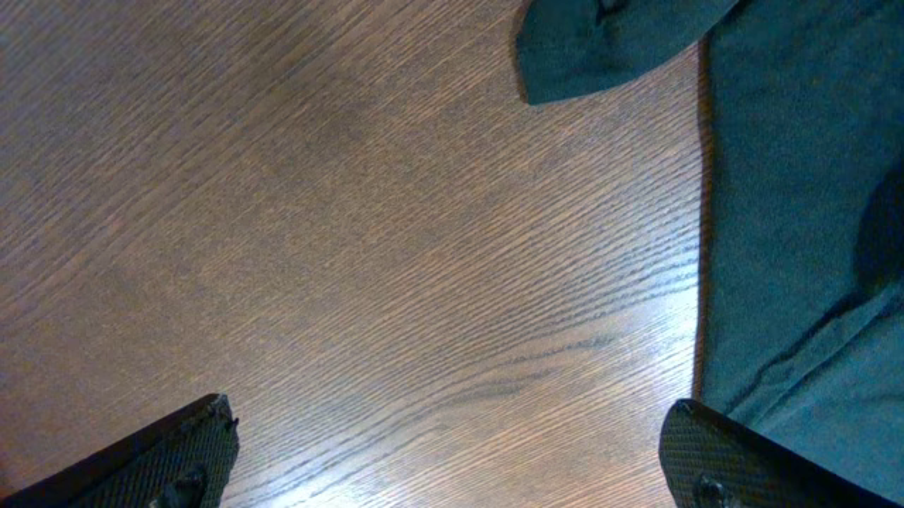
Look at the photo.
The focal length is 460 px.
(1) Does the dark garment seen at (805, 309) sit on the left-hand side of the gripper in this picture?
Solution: nope
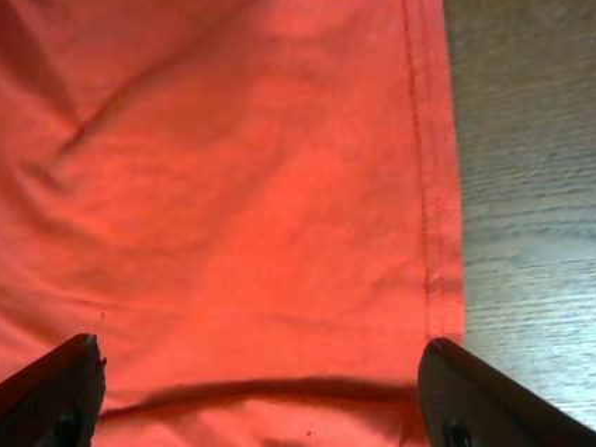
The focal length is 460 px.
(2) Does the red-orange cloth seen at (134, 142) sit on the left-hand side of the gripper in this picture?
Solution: yep
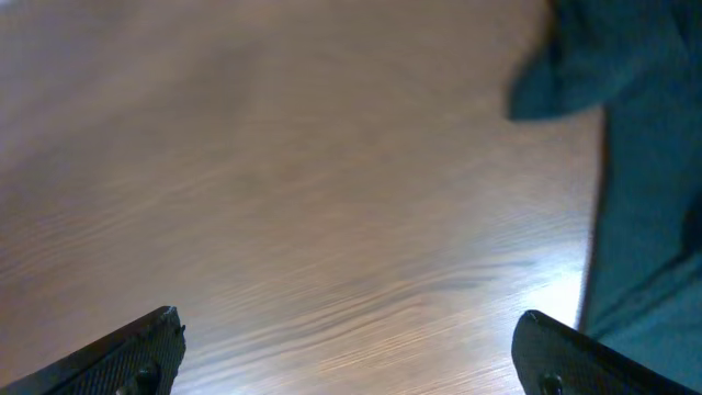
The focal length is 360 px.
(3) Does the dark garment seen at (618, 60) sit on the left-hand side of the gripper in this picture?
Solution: nope
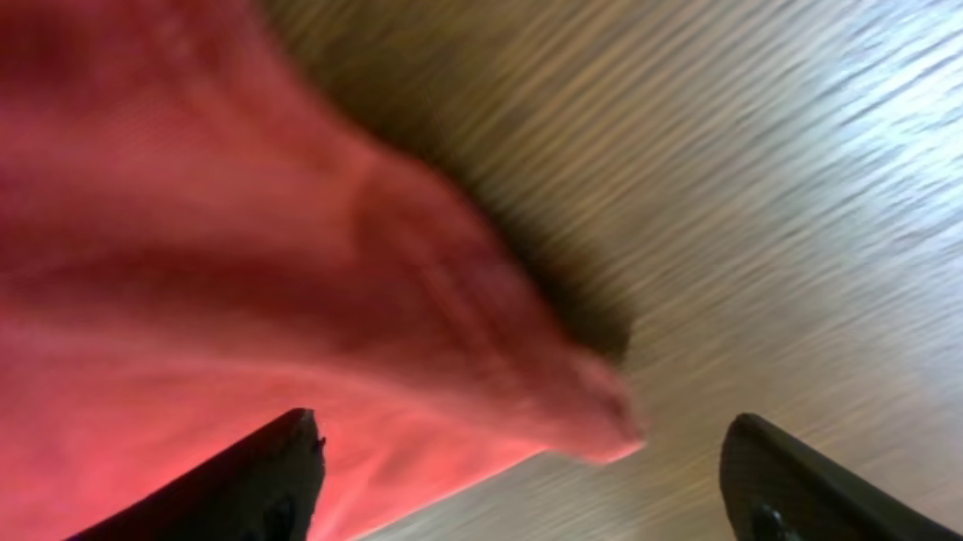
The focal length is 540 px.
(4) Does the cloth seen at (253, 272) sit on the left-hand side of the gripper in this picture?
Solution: yep
